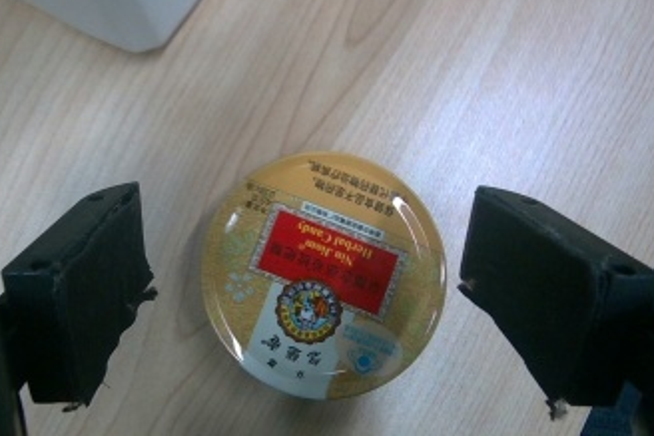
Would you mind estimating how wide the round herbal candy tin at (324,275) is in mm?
67 mm
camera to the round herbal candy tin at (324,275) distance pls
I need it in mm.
121 mm
